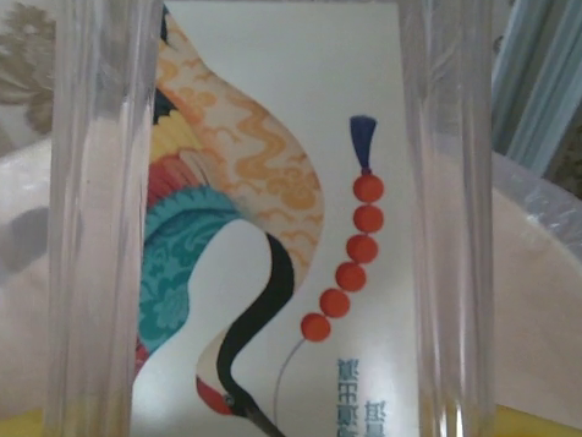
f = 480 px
How big a vertical shift, in the tool frame, aims the gripper at the plastic bottles at pixel 272,242?
4.2 cm up
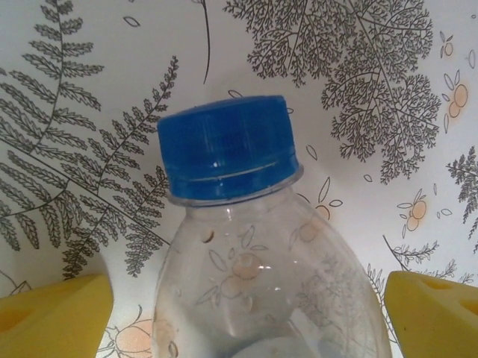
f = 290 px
How big a vertical shift, in the tool frame, aims the gripper at the ribbed blue cap at pixel 228,149?
5.2 cm up
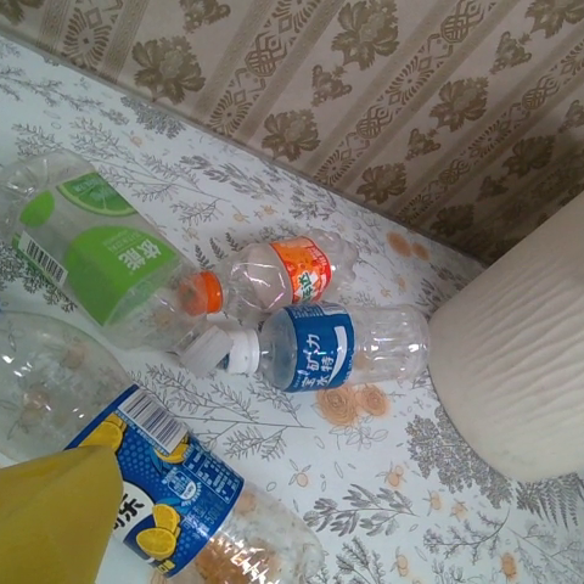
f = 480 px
How big a vertical shift, in the tool frame, aims the gripper at the blue-and-yellow label at pixel 159,475?
9.8 cm down
